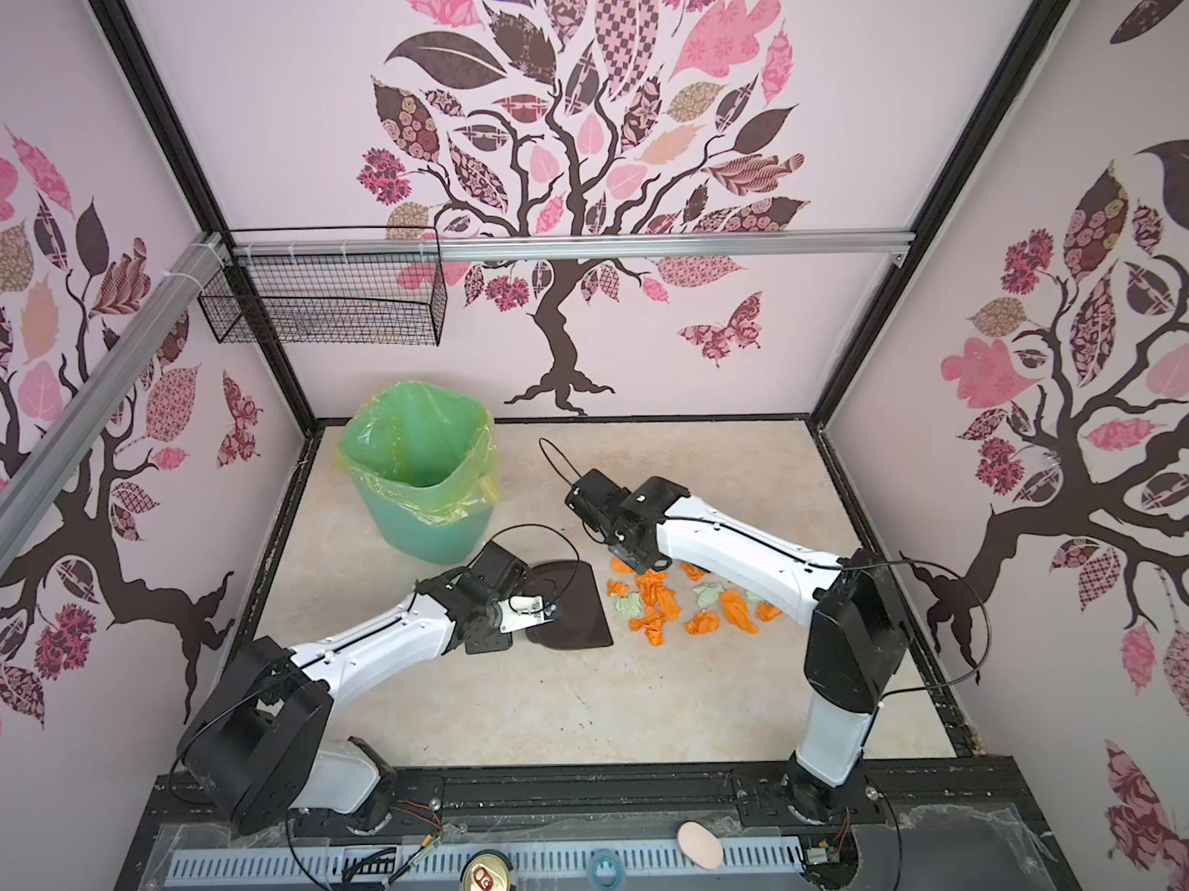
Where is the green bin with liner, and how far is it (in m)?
(421, 459), 1.075 m
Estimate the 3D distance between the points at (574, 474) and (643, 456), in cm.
16.1
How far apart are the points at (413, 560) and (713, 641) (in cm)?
54.7
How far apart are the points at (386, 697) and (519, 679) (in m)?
0.213
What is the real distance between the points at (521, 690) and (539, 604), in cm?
17.6
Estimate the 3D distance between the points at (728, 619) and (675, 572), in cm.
12.0
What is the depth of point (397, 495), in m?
0.801
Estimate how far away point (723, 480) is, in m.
1.127
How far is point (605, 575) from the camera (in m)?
0.990
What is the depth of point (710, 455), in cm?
117.5
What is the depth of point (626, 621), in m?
0.930
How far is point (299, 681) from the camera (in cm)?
46.0
